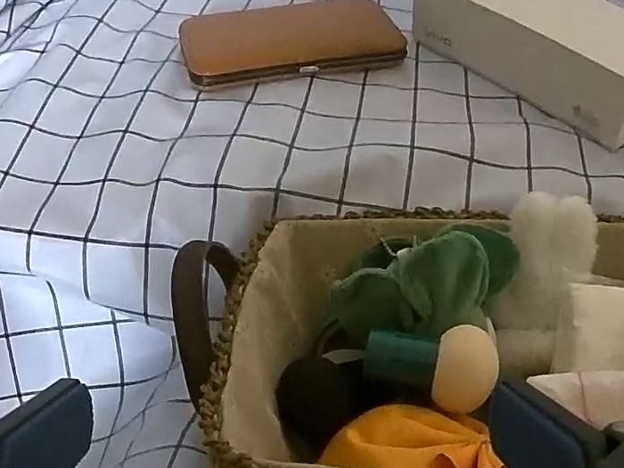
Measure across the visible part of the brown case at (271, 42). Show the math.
Real span ≈ 14.8 cm
Opposite edges: (182, 53), (397, 27)
Span in pixels = √((397 - 182)² + (53 - 27)²) = 217 px
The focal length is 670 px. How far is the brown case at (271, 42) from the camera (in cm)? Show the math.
Depth = focal length × real span / span in pixels = 670 × 14.8 / 217 = 45.7 cm
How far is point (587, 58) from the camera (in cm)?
35.2
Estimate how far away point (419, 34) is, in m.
0.460
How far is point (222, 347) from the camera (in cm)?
24.7
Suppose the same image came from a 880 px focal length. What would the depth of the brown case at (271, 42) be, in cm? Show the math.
Depth = focal length × real span / span in pixels = 880 × 14.8 / 217 = 60.0 cm
